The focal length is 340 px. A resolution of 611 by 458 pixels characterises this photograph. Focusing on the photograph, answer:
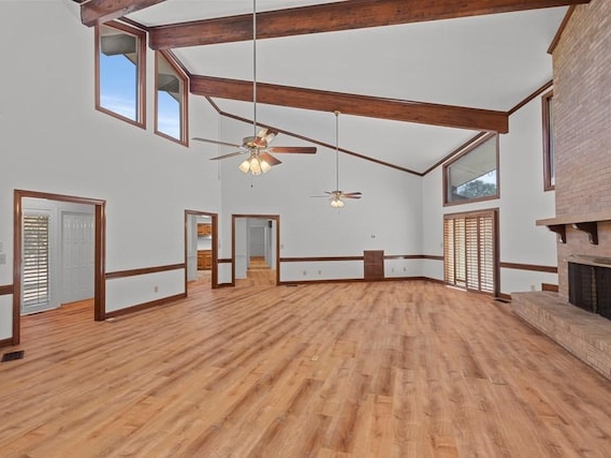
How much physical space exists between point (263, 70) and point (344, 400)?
222 inches

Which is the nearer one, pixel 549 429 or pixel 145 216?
pixel 549 429

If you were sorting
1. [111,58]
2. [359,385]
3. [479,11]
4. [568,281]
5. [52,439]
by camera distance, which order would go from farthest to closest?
[111,58] → [568,281] → [479,11] → [359,385] → [52,439]

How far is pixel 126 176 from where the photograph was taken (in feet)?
18.6

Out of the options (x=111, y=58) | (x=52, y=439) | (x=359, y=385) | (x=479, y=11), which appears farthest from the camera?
(x=111, y=58)

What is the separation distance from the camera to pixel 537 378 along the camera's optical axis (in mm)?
3095

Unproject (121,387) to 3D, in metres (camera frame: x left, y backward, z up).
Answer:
(1.58, -2.91, -1.37)

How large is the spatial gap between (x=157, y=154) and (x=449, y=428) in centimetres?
621

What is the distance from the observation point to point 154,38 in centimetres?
586

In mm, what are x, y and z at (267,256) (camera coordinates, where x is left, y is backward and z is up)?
(1789, -16075, -1331)

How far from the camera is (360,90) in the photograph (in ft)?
20.7

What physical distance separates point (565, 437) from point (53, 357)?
4633mm

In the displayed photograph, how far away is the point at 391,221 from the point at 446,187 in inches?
71.5

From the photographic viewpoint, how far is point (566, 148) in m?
4.59

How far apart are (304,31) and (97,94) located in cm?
328

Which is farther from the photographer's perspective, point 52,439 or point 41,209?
point 41,209

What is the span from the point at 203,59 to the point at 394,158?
18.1ft

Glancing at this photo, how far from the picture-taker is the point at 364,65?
5400 mm

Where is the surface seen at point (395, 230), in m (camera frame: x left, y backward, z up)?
(-2.70, -10.10, -0.03)

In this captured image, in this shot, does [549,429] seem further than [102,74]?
No

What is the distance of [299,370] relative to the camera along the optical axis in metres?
3.30

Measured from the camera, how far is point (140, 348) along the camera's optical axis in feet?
13.0

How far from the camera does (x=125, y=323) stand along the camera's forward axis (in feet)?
16.7
